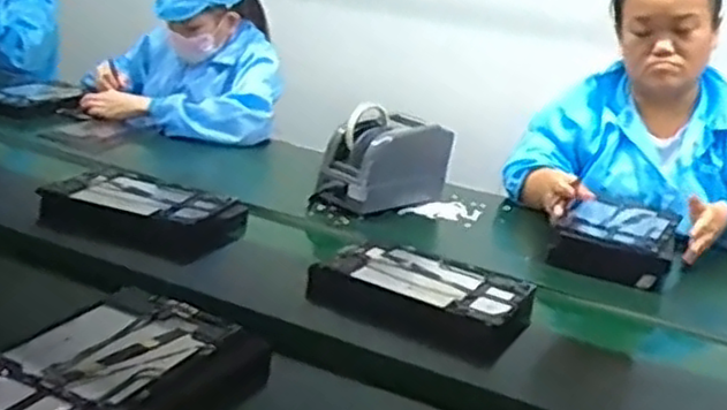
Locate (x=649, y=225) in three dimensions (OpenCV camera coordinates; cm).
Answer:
(44.2, 3.1, 121.2)

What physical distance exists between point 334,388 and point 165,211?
1.479 feet

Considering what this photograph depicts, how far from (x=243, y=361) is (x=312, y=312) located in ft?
0.856

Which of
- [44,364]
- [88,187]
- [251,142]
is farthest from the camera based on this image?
[251,142]

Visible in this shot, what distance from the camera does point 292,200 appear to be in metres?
1.659

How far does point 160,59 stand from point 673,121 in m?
1.165

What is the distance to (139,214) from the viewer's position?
108.6cm

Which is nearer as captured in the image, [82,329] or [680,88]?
[82,329]

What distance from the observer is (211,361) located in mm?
734

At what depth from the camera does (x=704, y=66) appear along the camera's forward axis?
1.276m

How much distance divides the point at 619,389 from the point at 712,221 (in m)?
0.309

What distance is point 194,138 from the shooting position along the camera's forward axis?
1544 millimetres

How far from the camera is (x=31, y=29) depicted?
2190 millimetres

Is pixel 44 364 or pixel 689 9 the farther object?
pixel 689 9

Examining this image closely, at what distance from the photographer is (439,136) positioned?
1.279 metres

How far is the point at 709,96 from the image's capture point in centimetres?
128.8

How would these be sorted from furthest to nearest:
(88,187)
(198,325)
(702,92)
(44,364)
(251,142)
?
(251,142)
(702,92)
(88,187)
(198,325)
(44,364)

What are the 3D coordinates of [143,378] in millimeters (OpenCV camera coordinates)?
(-191, 150, 699)

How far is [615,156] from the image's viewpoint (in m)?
1.329

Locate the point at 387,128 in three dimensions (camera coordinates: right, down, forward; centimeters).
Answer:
(4.0, -12.5, 127.2)

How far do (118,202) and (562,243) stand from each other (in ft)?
2.068

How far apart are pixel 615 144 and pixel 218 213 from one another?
0.678 m

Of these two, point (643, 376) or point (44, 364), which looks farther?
point (643, 376)
